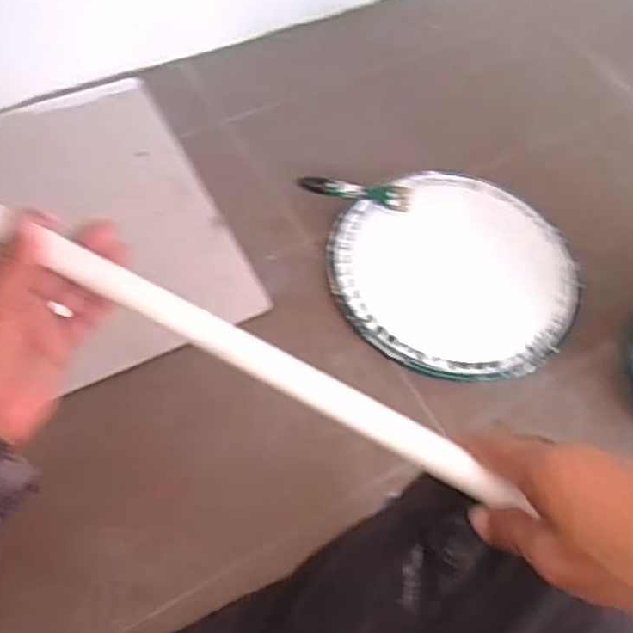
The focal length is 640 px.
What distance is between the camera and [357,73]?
990 mm

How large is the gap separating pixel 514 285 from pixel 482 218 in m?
0.11

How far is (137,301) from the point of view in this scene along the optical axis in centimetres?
38.4

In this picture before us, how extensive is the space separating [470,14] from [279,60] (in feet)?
1.29

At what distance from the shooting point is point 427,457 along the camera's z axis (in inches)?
14.69

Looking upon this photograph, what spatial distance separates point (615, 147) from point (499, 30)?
0.31 metres

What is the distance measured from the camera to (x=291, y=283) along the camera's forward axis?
2.629ft

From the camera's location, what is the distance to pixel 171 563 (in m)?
0.63

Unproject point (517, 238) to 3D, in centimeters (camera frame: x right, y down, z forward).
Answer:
(26.6, -10.3, 84.8)

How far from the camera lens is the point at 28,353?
0.38 m

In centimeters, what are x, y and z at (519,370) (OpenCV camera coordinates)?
(23.9, 6.3, 75.4)

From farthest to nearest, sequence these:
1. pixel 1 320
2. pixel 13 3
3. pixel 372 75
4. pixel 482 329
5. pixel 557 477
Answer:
pixel 13 3
pixel 372 75
pixel 482 329
pixel 1 320
pixel 557 477

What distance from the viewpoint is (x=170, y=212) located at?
85.1 cm

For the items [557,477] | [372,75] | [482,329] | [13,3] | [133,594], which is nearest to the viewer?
[557,477]

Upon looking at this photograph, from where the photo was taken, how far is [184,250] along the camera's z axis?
0.81 m

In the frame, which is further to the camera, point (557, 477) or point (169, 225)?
point (169, 225)

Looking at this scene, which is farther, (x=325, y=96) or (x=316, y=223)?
(x=325, y=96)

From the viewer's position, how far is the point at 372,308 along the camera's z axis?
786 millimetres

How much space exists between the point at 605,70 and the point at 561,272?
19.16 inches

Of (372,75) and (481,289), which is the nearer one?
(481,289)

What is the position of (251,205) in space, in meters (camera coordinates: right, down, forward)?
(-0.088, -0.151, 0.870)

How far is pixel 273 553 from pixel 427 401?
0.794ft

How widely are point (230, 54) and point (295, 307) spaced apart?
0.47m
